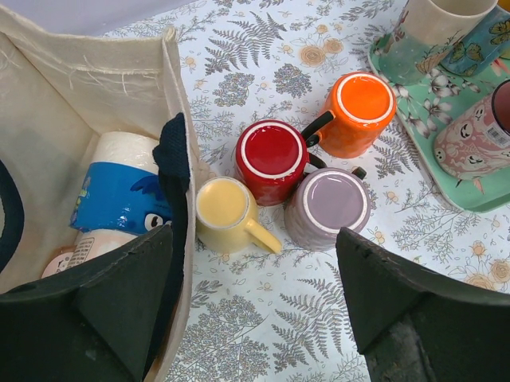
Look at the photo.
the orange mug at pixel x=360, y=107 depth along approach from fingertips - 24 centimeters
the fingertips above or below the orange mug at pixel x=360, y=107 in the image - Below
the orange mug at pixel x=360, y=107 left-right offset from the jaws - Right 13 centimeters
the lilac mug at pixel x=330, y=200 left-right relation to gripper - Right
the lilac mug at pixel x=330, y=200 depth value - 34 centimeters
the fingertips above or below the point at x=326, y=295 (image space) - Above
